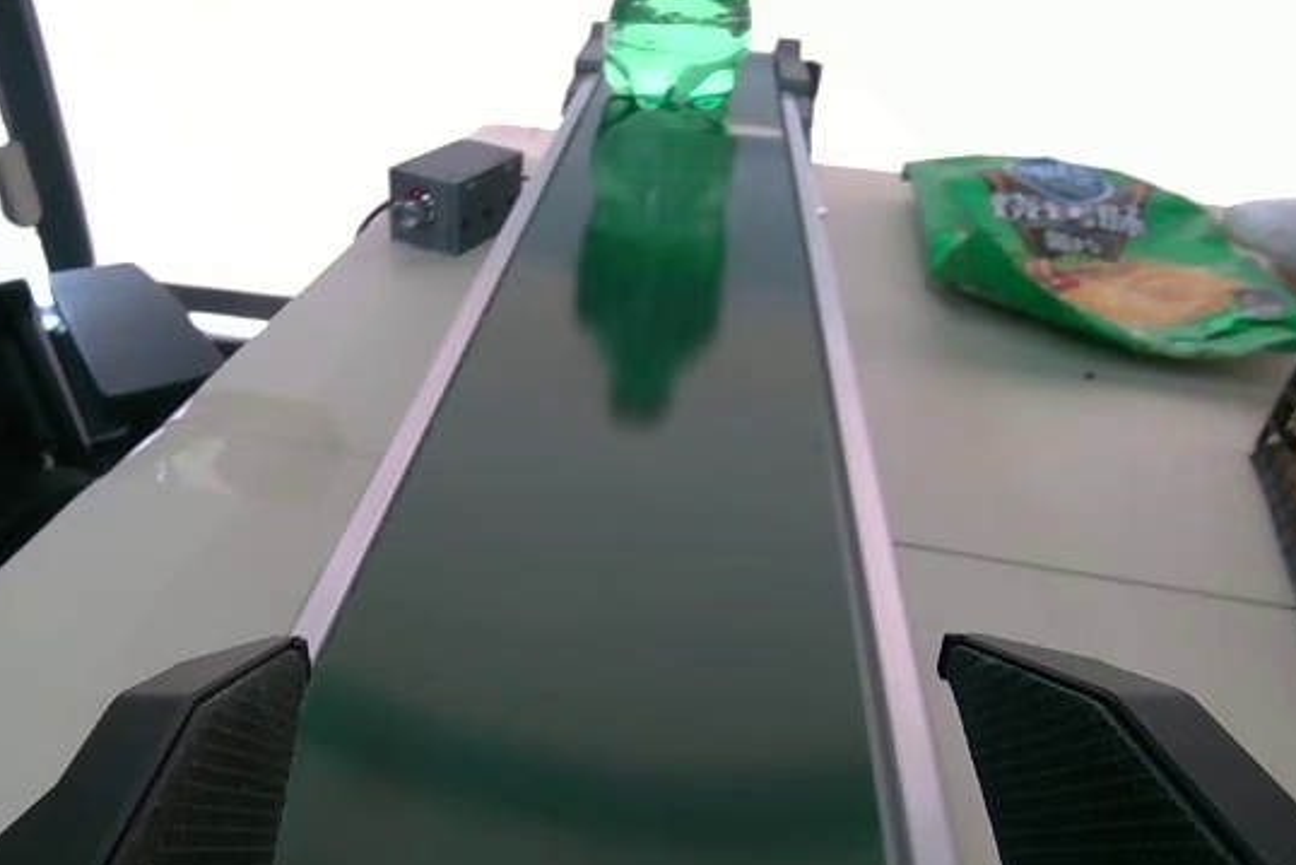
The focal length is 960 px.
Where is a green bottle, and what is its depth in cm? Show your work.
Pixel: (675, 46)
Edge pixels: (605, 50), (745, 50)
Span in the image = 745 − 605 = 140 px
Physical span ≈ 5.9 cm
Depth = focal length × physical span / span in the image = 960 × 5.9 / 140 = 40.5 cm
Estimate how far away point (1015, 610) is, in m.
0.265
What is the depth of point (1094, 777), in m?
0.075
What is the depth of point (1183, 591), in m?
0.276
